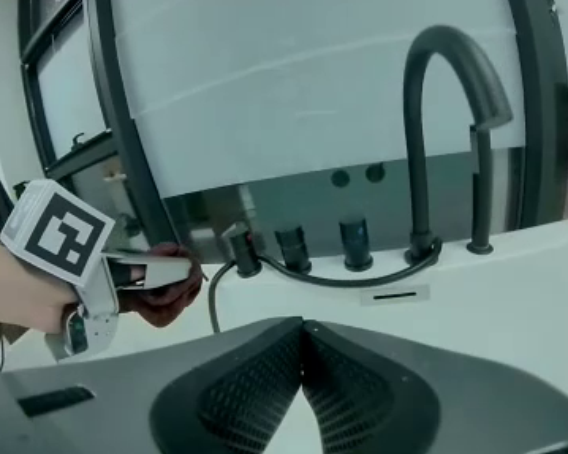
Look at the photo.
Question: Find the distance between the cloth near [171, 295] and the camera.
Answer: around 28.2 cm

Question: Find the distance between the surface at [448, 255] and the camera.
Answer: around 30.3 cm

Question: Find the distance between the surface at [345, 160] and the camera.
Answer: around 75.2 cm

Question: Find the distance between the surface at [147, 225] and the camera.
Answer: around 104.9 cm

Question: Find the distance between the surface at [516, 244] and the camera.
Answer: around 26.6 cm

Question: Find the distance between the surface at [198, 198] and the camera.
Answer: around 100.8 cm

